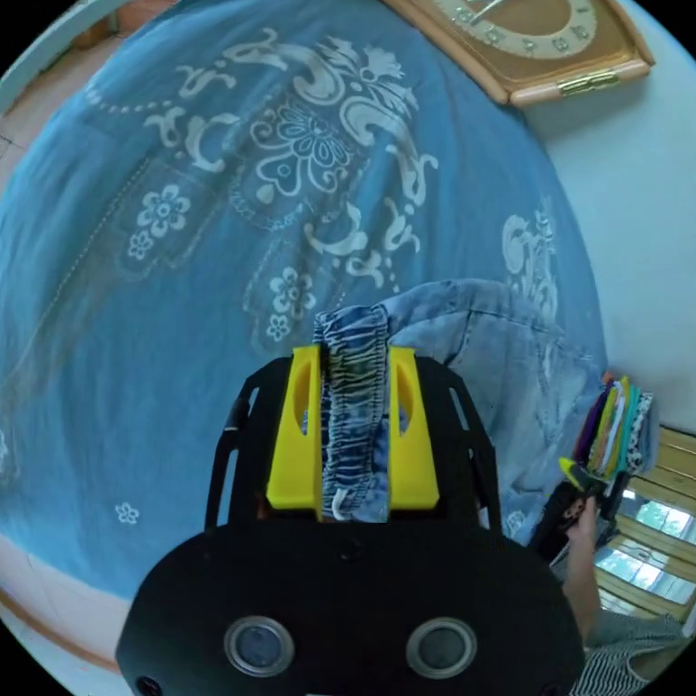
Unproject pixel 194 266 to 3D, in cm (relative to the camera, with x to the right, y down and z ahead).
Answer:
(-14.1, -7.6, 20.2)

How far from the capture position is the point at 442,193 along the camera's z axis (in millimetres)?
321

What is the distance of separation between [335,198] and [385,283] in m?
0.11

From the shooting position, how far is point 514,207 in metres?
0.41

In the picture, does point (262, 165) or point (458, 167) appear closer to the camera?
point (262, 165)

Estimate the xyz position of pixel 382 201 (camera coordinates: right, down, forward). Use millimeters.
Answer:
(41, -180, 281)

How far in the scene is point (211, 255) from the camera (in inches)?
8.17

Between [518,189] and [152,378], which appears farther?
[518,189]

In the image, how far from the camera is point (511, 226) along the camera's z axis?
0.41 m

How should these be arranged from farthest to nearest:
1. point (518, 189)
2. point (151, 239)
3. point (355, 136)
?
point (518, 189) → point (355, 136) → point (151, 239)

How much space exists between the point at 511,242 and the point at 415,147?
27.3cm

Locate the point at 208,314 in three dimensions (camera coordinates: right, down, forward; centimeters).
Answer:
(-12.9, -3.2, 21.4)

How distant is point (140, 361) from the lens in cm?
18.7

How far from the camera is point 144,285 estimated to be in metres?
0.18

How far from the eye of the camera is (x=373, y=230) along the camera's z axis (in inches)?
11.04

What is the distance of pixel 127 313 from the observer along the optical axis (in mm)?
177

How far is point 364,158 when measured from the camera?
0.857 ft

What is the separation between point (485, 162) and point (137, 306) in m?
0.57

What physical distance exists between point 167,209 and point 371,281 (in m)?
0.23

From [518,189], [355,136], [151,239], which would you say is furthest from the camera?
[518,189]

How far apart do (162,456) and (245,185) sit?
28.4 centimetres

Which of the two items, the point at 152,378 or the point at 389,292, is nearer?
the point at 152,378

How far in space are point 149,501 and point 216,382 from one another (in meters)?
0.16
